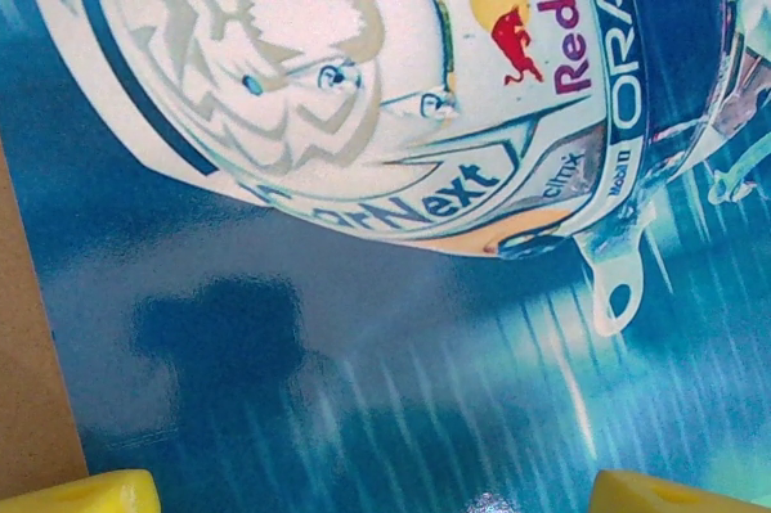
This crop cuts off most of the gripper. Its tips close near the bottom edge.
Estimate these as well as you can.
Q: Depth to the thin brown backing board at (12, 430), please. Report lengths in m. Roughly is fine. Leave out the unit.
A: 0.09
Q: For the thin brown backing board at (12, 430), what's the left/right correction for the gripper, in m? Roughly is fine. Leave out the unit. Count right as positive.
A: -0.06
